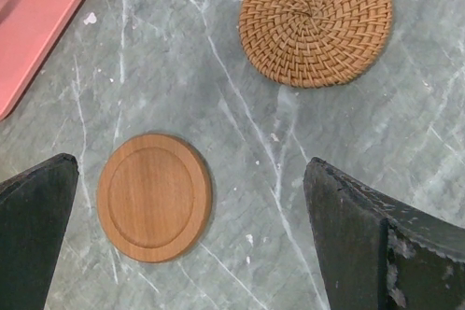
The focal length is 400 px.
the woven coaster at (317, 5) left-right relation to gripper: right
the smooth coaster at (154, 184) L/R of the fingertips: left
jaw tips to the woven coaster at (317, 5) forward along the tool axis: 14 centimeters
left or right from the gripper to the tray at (25, 19): left
